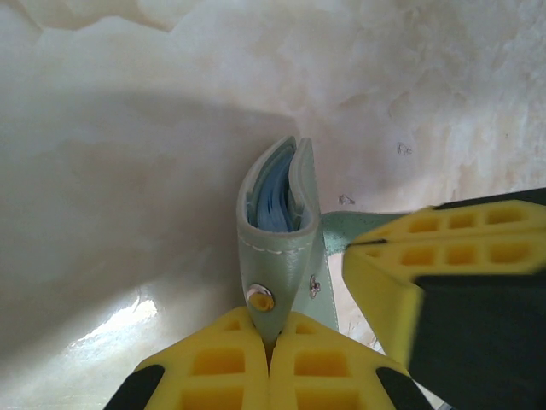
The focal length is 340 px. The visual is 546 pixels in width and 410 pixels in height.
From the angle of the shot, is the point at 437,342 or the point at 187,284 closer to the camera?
the point at 437,342

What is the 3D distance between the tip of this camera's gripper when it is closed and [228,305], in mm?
41

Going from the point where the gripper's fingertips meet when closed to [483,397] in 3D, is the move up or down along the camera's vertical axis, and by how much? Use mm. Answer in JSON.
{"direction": "down", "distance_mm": 18}

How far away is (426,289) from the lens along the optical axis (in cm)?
8.8

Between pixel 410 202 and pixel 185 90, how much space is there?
0.489ft

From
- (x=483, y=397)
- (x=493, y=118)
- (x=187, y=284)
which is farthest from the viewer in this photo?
(x=493, y=118)

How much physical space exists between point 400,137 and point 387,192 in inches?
1.22

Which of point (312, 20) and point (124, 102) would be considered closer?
point (124, 102)

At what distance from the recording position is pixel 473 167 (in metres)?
0.245

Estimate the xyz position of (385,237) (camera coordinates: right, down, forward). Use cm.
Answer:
(4.2, 1.1, 11.8)

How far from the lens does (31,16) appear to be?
3.27 inches

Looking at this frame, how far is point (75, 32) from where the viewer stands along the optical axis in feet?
0.291

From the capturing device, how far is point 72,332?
0.099 metres

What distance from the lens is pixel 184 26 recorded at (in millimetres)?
106

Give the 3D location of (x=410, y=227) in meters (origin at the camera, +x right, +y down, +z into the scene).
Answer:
(0.051, 0.007, 0.119)

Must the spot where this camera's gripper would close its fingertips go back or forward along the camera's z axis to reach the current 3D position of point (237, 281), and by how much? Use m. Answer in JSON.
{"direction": "forward", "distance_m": 0.039}

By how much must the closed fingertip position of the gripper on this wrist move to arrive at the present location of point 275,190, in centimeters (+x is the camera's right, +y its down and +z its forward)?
(0.2, -4.0, 1.4)

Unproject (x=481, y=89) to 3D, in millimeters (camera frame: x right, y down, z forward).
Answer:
(152, -84, 235)

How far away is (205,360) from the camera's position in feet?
0.231

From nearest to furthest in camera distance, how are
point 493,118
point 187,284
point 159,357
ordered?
point 159,357 → point 187,284 → point 493,118

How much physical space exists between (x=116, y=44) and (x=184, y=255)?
0.069 m

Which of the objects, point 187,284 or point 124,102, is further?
point 187,284

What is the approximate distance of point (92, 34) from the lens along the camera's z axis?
0.299 ft

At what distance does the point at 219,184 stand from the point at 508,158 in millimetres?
280

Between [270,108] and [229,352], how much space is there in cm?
9.2

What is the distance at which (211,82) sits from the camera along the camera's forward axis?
114 millimetres
